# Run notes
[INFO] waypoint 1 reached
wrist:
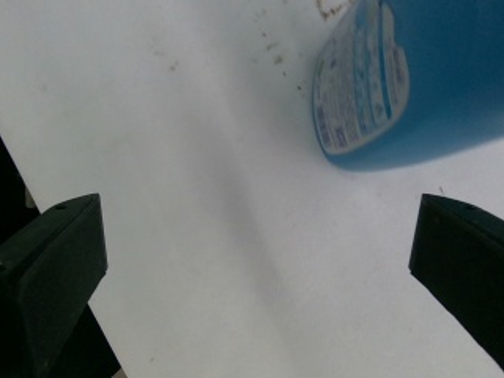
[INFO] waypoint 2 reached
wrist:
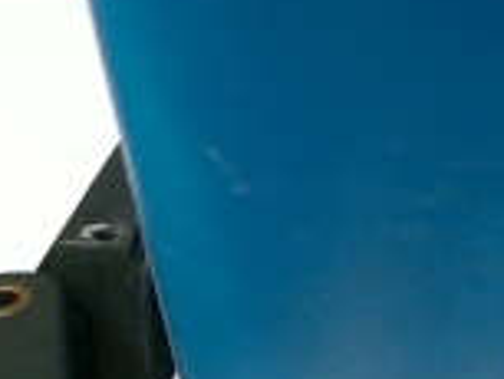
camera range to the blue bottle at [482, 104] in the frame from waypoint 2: 4 cm
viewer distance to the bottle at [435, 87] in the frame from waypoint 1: 11 cm
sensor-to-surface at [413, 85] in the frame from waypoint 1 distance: 12 cm
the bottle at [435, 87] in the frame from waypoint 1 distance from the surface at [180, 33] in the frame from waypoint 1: 17 cm
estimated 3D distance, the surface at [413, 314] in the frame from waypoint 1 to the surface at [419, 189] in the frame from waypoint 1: 8 cm
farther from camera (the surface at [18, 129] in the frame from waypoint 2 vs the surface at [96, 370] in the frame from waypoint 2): the surface at [18, 129] in the frame from waypoint 2
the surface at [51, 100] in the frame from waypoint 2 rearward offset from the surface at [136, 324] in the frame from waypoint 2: 24 cm
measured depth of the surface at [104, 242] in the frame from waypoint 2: 8 cm
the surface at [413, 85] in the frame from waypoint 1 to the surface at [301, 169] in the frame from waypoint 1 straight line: 11 cm
